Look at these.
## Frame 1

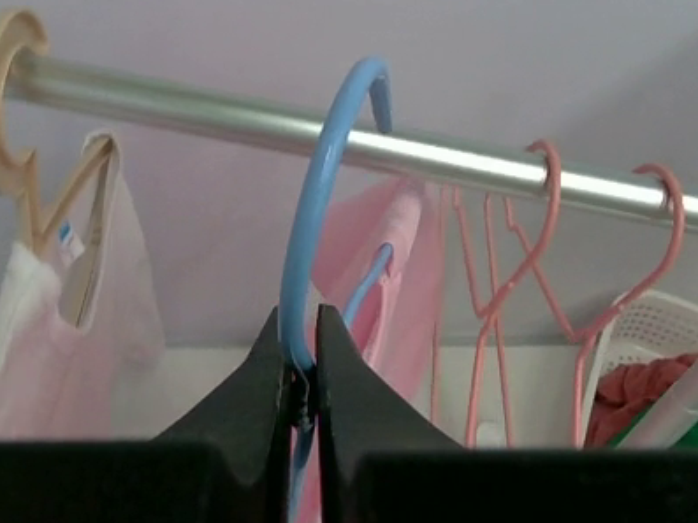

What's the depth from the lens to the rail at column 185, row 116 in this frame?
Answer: 27.3 centimetres.
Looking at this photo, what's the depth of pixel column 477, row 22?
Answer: 55.4 centimetres.
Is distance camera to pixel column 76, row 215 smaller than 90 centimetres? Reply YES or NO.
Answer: YES.
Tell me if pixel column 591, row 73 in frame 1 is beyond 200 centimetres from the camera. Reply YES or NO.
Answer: NO.
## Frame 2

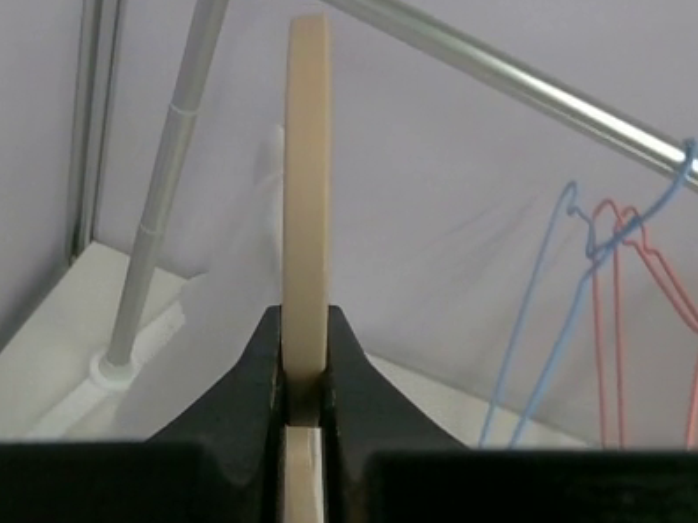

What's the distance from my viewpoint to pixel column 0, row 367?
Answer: 71.8 centimetres.
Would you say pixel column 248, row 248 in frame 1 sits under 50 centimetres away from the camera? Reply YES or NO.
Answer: NO.
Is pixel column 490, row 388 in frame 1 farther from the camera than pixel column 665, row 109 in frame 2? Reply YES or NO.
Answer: YES.
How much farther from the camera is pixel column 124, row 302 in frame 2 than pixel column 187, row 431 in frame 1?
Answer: 57.1 centimetres.
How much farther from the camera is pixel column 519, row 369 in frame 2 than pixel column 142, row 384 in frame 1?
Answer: 12.4 centimetres.
